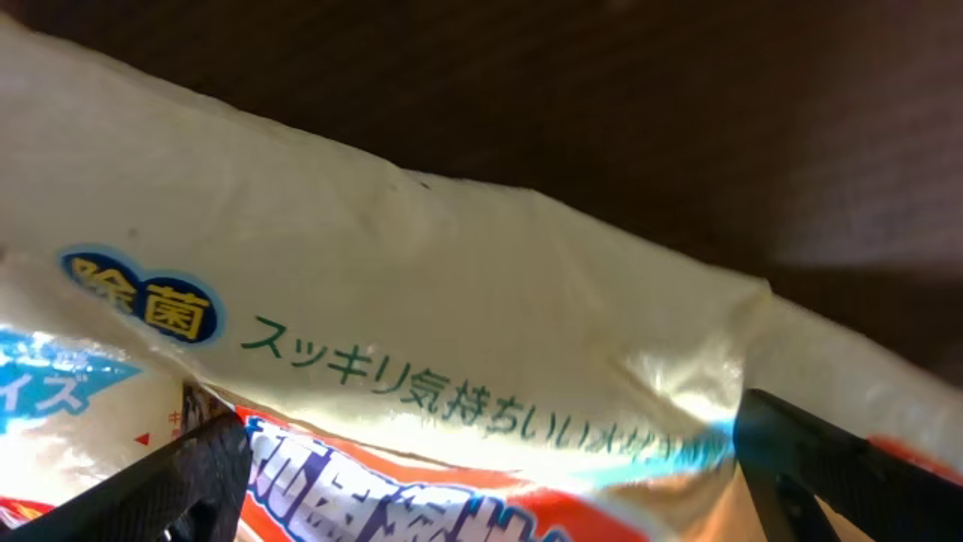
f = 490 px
Prompt: offset fingertips→the pack near x=450, y=286, gripper frame, all three axes
Tell me briefly.
Response: 0.2 inches to the left, 1.4 inches up and 0.1 inches back to reach the pack near x=450, y=286.

